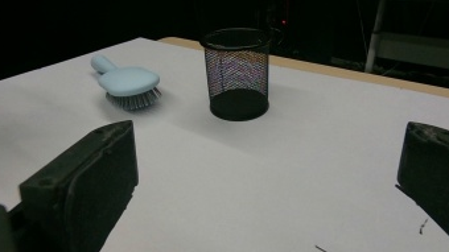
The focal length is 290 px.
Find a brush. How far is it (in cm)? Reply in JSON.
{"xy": [130, 82], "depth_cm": 38.5}
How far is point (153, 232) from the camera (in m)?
0.233
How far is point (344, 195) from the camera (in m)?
0.261
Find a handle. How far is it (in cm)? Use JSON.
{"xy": [101, 62], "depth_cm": 50.6}
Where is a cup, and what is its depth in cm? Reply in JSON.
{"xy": [248, 52], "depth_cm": 32.7}
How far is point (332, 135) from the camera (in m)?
0.340
